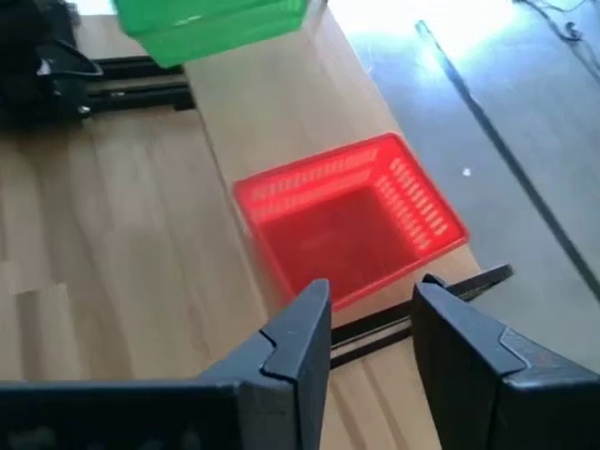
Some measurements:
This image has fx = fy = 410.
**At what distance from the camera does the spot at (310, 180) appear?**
about 13.1 in

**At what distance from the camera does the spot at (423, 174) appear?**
about 13.0 in

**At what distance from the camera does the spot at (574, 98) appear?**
about 89.7 in

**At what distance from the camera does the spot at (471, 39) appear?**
about 93.1 in

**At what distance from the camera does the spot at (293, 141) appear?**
about 15.5 in

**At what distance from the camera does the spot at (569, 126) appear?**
about 84.1 in

